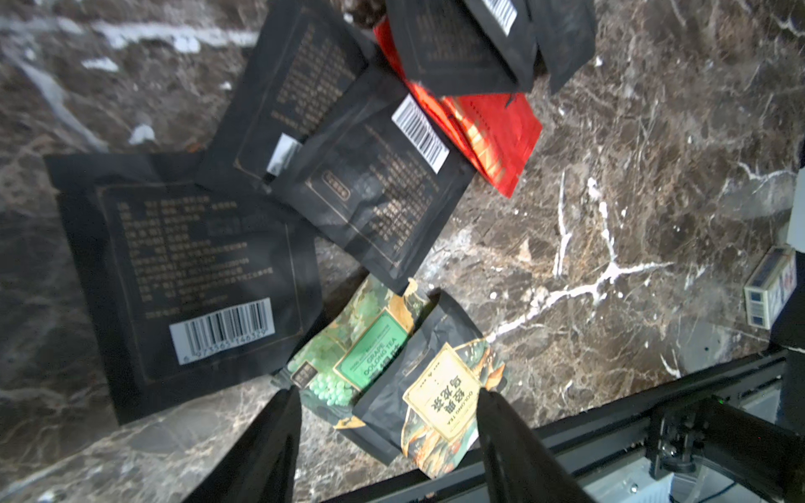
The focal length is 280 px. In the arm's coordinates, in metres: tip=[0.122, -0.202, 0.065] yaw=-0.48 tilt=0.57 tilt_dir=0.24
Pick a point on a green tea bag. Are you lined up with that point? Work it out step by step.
Green tea bag: at (348, 361)
Where the gripper would land: (352, 343)
Offset right in the image ≈ -0.003 m
Offset up in the image ≈ -0.008 m
Image right, in the arm's axes = (cos(yaw), sin(yaw)) = (cos(-0.48), sin(-0.48)) = (0.887, -0.462)
Image up, in the arm's axes = (-sin(yaw), cos(yaw)) = (0.462, 0.887)
Move = offset right * image right + offset up * image up = -0.003 * (0.887, -0.462) + (-0.008) * (0.462, 0.887) = (-0.006, -0.006) m
New position = tip + move = (0.122, -0.202) + (-0.006, -0.006) = (0.116, -0.208) m
Distance to move = sqrt((-0.006)^2 + (-0.006)^2) = 0.008 m
Lined up (within 0.02 m)? 0.008 < 0.02, so yes
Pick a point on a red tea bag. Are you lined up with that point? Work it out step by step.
Red tea bag: at (484, 134)
Where the gripper would land: (352, 343)
Offset right in the image ≈ 0.068 m
Offset up in the image ≈ 0.099 m
Image right, in the arm's axes = (cos(yaw), sin(yaw)) = (cos(-0.48), sin(-0.48)) = (0.887, -0.462)
Image up, in the arm's axes = (-sin(yaw), cos(yaw)) = (0.462, 0.887)
Move = offset right * image right + offset up * image up = 0.068 * (0.887, -0.462) + 0.099 * (0.462, 0.887) = (0.106, 0.056) m
New position = tip + move = (0.122, -0.202) + (0.106, 0.056) = (0.228, -0.146) m
Distance to move = sqrt(0.106^2 + 0.056^2) = 0.120 m
Lined up (within 0.02 m)? 0.120 >= 0.02, so no
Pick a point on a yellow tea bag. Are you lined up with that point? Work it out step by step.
Yellow tea bag: at (440, 401)
Where the gripper would land: (352, 343)
Offset right in the image ≈ 0.051 m
Offset up in the image ≈ -0.041 m
Image right, in the arm's axes = (cos(yaw), sin(yaw)) = (cos(-0.48), sin(-0.48)) = (0.887, -0.462)
Image up, in the arm's axes = (-sin(yaw), cos(yaw)) = (0.462, 0.887)
Move = offset right * image right + offset up * image up = 0.051 * (0.887, -0.462) + (-0.041) * (0.462, 0.887) = (0.026, -0.060) m
New position = tip + move = (0.122, -0.202) + (0.026, -0.060) = (0.148, -0.262) m
Distance to move = sqrt(0.026^2 + (-0.060)^2) = 0.065 m
Lined up (within 0.02 m)? 0.065 >= 0.02, so no
